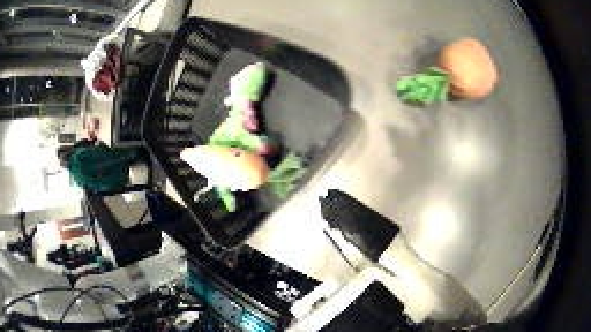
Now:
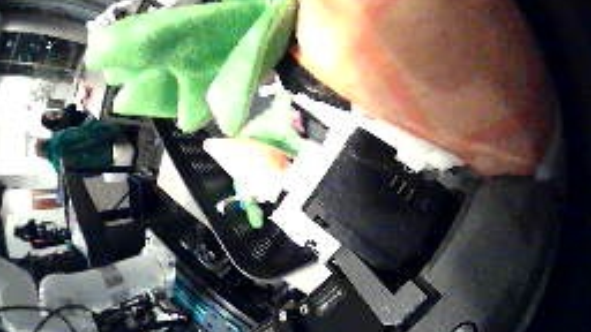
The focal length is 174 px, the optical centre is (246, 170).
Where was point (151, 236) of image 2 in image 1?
[165, 236]
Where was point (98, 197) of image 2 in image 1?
[121, 214]
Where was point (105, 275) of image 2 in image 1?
[128, 272]
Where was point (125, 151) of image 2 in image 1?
[141, 170]
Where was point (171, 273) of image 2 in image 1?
[184, 264]
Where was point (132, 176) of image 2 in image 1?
[149, 192]
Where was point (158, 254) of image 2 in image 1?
[173, 251]
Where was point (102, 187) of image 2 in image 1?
[124, 206]
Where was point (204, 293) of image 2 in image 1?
[210, 278]
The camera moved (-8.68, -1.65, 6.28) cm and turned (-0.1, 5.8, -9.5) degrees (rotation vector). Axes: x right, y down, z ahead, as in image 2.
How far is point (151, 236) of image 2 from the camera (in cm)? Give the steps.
Match in image 1: (165, 236)
Lens distortion: too large to triangulate
Depth by eye ≈ 43.0 cm
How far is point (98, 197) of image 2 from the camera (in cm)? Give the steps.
Match in image 1: (121, 214)
Lens distortion: too large to triangulate
Depth by eye ≈ 226.0 cm
